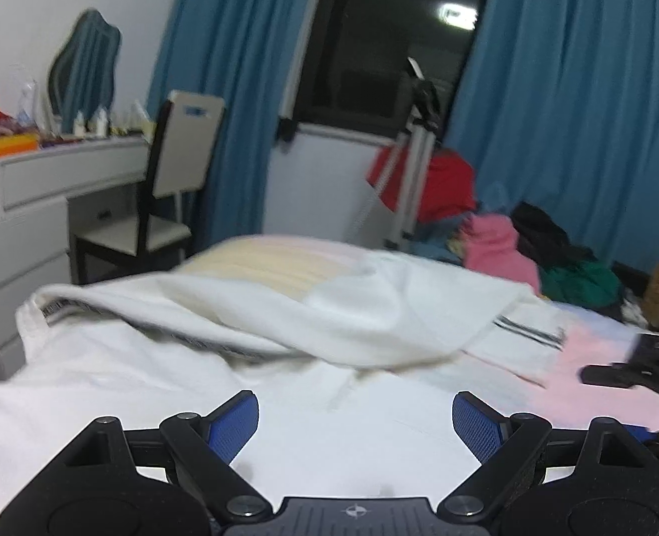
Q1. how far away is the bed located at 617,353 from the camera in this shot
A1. 1.7 feet

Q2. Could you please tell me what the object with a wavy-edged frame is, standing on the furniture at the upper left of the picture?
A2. A mirror

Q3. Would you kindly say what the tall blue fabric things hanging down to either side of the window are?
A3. Curtains

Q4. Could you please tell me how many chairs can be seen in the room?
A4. One chair

